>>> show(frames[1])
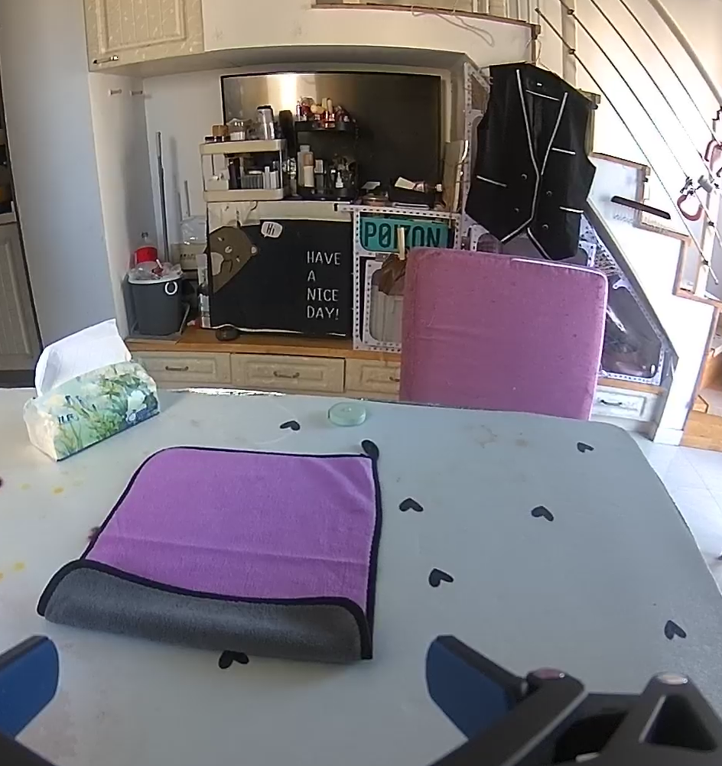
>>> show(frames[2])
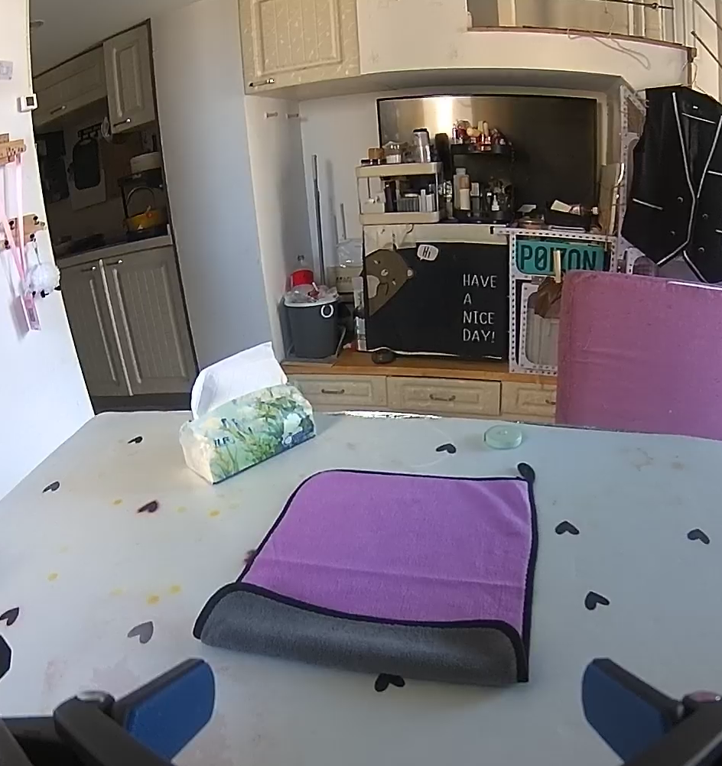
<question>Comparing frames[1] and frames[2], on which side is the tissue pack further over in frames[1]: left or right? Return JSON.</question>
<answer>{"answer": "left"}</answer>
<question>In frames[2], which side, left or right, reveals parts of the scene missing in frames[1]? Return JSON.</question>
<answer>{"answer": "left"}</answer>
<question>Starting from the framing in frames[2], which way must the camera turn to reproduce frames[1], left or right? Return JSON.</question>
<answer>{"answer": "right"}</answer>
